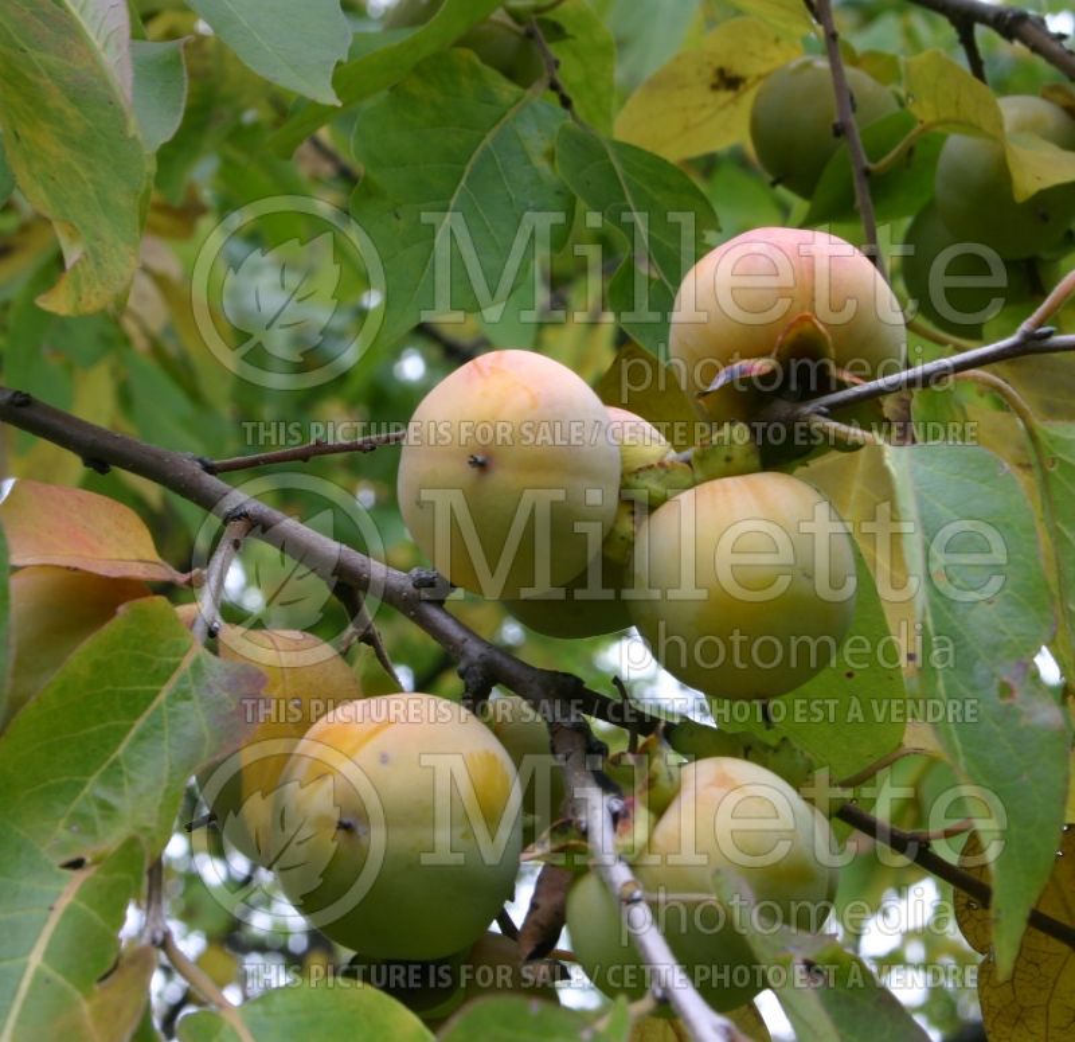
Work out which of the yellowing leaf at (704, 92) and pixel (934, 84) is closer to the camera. Pixel (934, 84)
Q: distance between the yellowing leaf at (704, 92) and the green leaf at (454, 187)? 0.106 m
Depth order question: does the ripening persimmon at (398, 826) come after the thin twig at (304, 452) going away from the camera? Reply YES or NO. NO
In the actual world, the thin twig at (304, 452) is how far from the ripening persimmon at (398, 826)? 0.097 m
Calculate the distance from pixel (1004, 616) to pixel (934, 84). 0.159 m
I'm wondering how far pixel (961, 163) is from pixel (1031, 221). 0.019 m
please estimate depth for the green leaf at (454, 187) 0.456 m
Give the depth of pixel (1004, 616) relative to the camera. 0.346 m
